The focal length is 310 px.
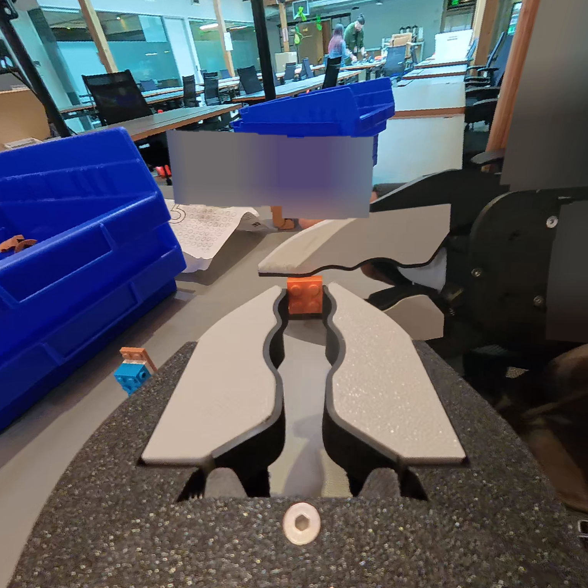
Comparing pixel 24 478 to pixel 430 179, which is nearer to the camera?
pixel 430 179

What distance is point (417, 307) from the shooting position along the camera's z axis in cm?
15.3

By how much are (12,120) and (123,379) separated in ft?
6.755

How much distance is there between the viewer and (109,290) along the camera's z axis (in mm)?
255

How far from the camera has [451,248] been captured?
15.3 cm

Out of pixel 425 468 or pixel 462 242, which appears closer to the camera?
pixel 425 468

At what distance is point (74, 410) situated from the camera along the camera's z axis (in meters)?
0.226

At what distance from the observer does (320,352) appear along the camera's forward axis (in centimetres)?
24.3

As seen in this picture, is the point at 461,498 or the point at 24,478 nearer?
the point at 461,498

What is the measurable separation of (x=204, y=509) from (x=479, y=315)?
15.3cm

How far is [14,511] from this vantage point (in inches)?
6.82

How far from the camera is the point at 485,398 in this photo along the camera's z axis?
0.184 metres

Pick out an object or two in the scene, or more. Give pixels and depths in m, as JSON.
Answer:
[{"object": "grey worktop", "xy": [15, 474], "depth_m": 0.192}]

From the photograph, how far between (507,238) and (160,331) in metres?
0.272

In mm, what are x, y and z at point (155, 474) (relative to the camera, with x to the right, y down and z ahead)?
(-27, 35, 60)

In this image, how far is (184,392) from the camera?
0.255 ft

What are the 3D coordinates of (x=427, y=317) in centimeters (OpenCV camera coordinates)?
(6.9, 1.3, 15.5)

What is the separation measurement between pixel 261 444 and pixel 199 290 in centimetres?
28.6
